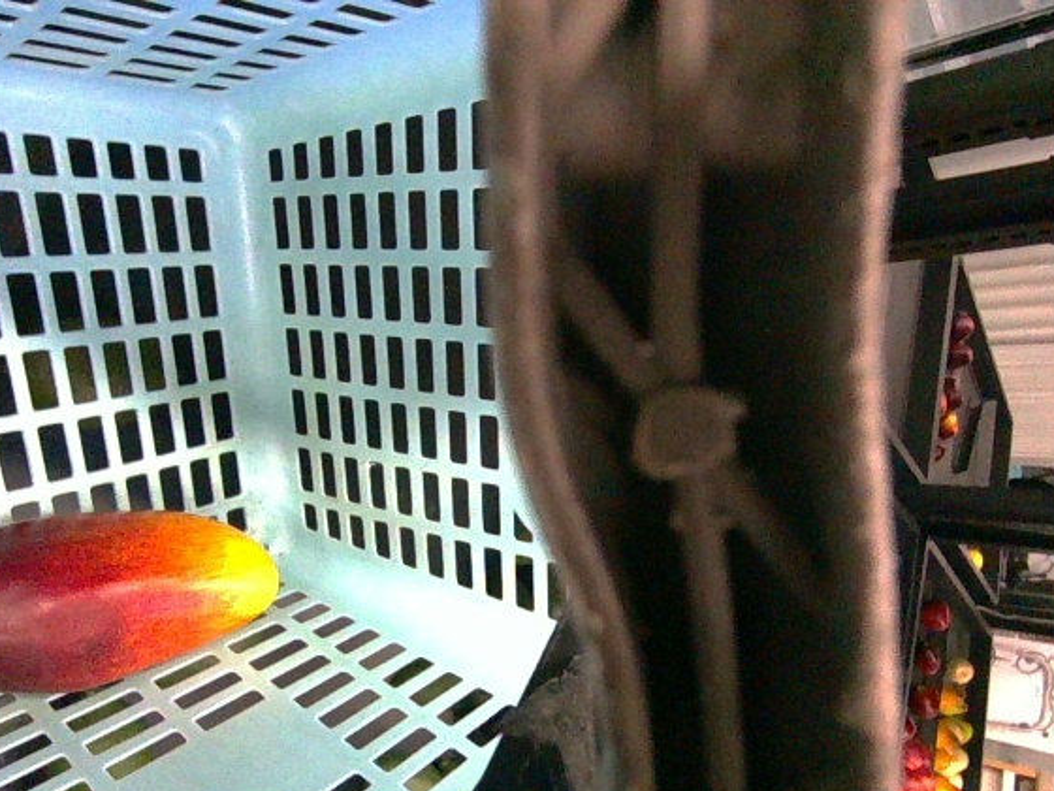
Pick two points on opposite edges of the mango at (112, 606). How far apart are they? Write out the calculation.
Actual size ≈ 5.7 cm
Edges: (112, 515), (112, 682)
Apparent size = 682 − 515 = 167 px
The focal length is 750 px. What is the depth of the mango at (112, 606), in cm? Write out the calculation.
Depth = focal length × actual size / apparent size = 750 × 5.7 / 167 = 25.6 cm
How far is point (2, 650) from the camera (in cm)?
22.5
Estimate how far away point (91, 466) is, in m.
0.279
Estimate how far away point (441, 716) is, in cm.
27.7
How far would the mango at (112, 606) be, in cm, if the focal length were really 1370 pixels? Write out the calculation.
Depth = focal length × actual size / apparent size = 1370 × 5.7 / 167 = 46.8 cm
